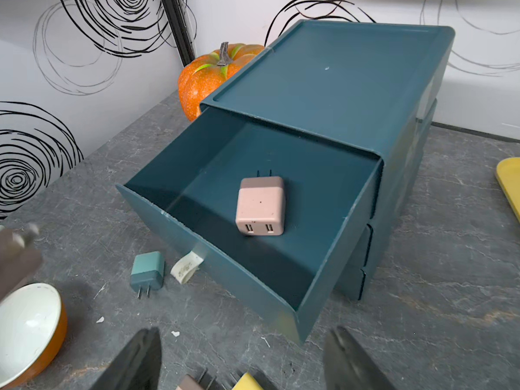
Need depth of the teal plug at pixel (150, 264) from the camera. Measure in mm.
The camera is 424 mm from the teal plug at pixel (150, 264).

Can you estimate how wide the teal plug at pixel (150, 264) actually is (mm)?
roughly 46 mm

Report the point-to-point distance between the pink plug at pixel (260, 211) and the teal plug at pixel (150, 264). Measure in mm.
It comes to 247 mm.

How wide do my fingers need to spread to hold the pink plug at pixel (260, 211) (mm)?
42 mm or so.

